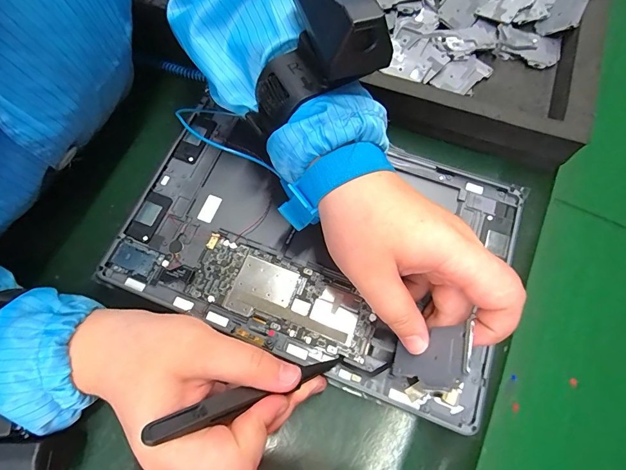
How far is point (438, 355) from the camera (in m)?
0.190
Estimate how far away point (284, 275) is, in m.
0.250
